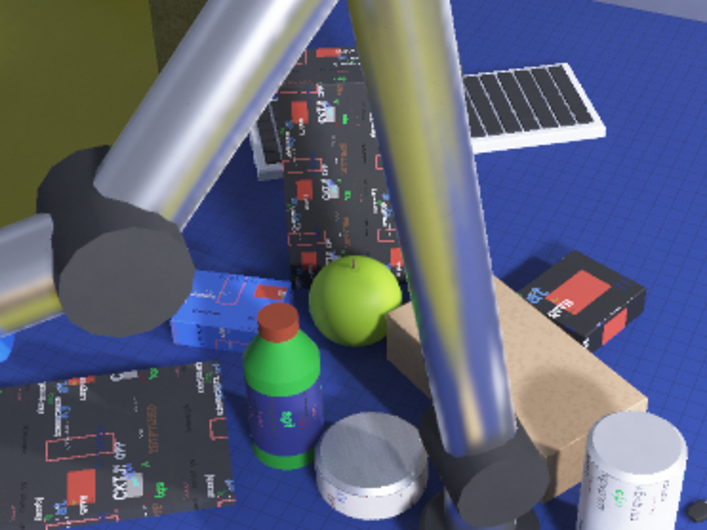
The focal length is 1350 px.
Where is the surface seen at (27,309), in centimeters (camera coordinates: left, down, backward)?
(15.7, 2.2, -65.2)

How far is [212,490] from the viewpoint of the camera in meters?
1.03

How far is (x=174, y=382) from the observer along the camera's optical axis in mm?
1117

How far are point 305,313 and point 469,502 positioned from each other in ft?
1.15

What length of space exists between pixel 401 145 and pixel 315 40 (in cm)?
87.2

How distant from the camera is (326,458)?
3.335 feet

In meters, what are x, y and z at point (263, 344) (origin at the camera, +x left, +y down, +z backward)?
(0.066, 0.058, -0.995)

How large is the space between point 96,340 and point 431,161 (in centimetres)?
54.5

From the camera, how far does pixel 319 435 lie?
105.3 cm

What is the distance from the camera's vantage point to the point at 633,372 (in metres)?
1.13

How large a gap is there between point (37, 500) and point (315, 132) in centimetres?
36.5

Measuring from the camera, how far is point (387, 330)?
1.12 meters

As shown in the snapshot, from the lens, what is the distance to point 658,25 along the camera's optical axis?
156.1 cm

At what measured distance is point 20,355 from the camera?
3.819 ft

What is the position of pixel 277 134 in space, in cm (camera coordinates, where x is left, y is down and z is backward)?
(7.8, -13.4, -138.8)

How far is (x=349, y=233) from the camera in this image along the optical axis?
1182 mm
